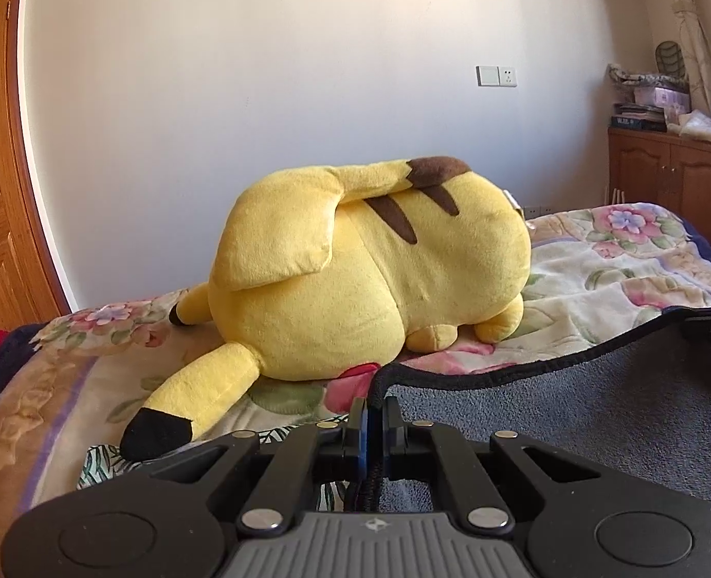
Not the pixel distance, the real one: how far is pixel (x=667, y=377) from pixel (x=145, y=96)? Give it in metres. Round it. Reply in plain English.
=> Just about 1.57 meters.
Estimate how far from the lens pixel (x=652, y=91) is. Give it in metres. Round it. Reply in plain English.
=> Maybe 1.06 meters.
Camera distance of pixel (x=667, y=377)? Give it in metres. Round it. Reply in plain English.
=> I'd estimate 0.19 meters.
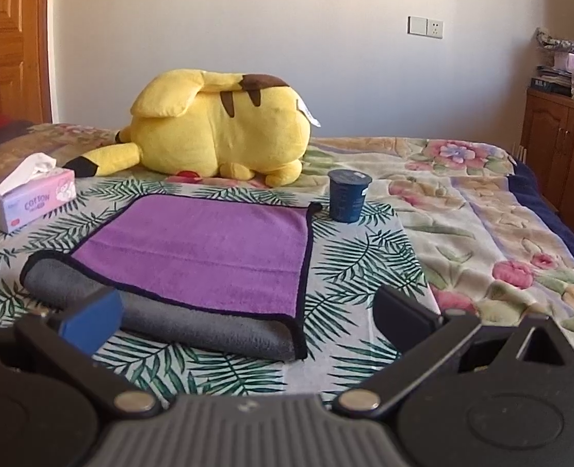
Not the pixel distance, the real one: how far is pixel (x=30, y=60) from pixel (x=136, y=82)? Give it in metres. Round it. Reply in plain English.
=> Just about 0.61 meters.
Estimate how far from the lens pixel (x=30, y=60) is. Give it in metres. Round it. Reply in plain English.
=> Maybe 1.48 meters.
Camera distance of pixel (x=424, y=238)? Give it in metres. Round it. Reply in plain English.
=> I'd estimate 0.59 meters.
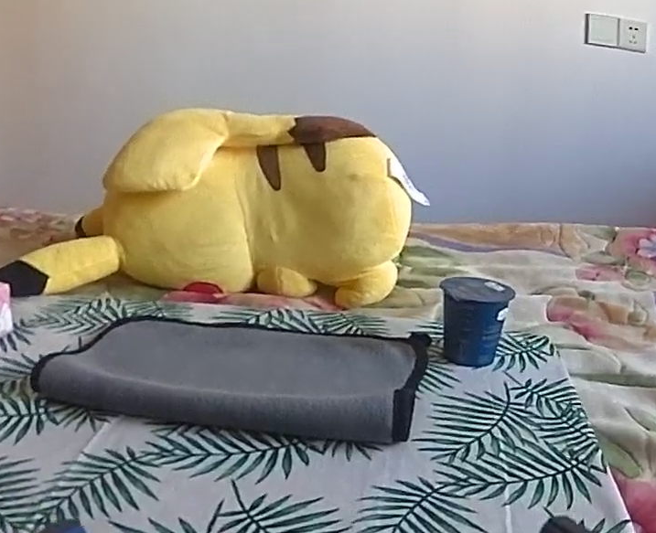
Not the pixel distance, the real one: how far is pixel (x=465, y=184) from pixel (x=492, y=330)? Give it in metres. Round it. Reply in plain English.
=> Just about 1.24 meters.
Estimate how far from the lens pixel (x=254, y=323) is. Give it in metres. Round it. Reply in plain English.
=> Maybe 0.67 meters.
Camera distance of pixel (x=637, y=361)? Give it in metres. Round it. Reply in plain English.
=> I'd estimate 0.66 meters.
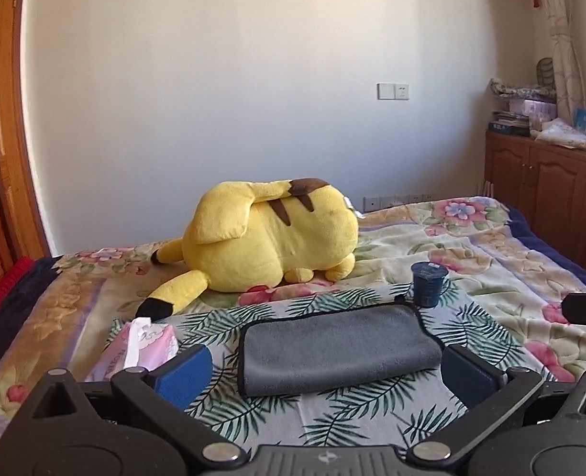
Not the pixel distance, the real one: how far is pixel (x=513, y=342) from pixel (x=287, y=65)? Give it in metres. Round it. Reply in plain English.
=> Just about 1.51 meters.
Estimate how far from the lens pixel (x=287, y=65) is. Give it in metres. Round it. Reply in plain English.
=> Maybe 1.55 meters.
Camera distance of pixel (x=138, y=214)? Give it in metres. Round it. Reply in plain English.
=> I'd estimate 1.71 meters.
